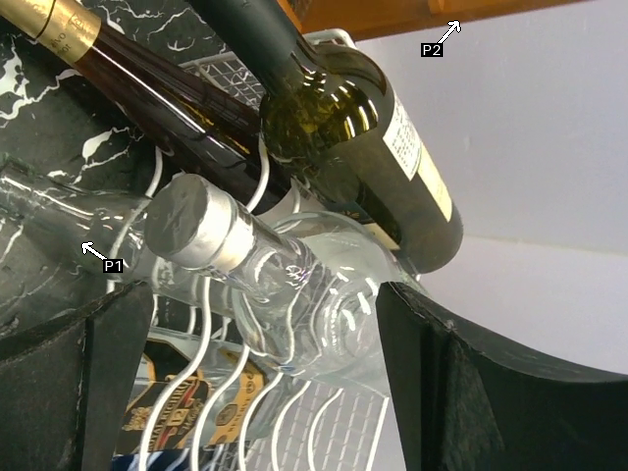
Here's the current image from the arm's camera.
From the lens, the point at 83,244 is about 23 cm away.
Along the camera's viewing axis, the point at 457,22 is 32 cm out.
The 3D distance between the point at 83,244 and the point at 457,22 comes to 30 cm.
